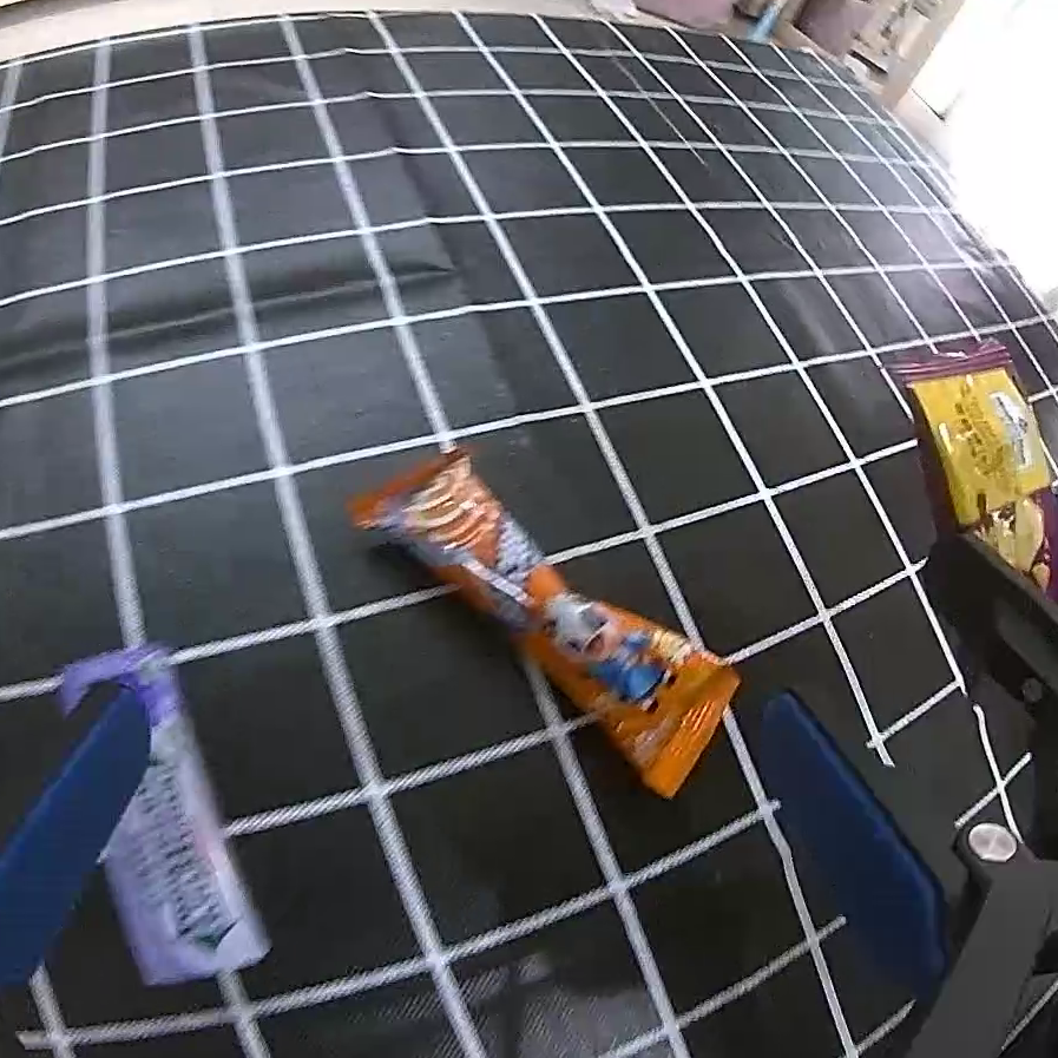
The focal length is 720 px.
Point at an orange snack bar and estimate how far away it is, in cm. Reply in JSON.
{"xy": [659, 691], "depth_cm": 18.5}
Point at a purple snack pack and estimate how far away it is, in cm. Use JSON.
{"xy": [181, 899], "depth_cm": 14.1}
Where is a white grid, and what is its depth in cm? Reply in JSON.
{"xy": [324, 622], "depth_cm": 20.1}
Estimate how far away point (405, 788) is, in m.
0.183
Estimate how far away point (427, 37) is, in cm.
36.2
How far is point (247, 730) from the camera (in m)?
0.182
